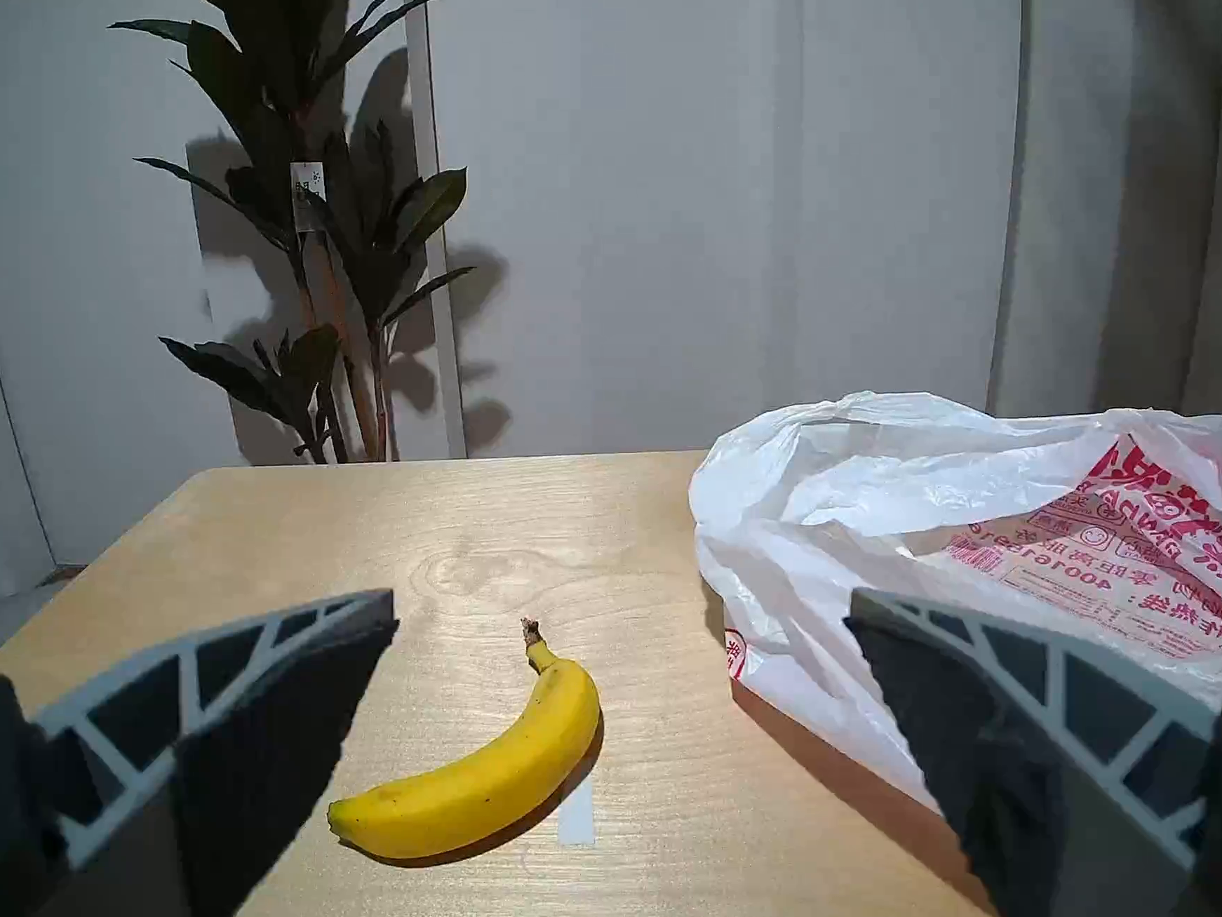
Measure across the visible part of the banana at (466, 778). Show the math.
Physical size ≈ 11.3 cm
Edge pixels: (382, 860), (582, 667)
Size in pixels = √((582 − 382)² + (860 − 667)²) = 278 px
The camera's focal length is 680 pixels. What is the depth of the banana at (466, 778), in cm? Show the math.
Distance from the camera = focal length × physical size ÷ size in pixels = 680 × 11.3 ÷ 278 = 27.6 cm
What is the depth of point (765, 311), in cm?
171.2
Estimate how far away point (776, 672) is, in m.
0.30
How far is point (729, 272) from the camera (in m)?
1.68
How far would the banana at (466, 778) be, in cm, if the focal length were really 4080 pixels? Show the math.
Distance from the camera = focal length × physical size ÷ size in pixels = 4080 × 11.3 ÷ 278 = 165.8 cm
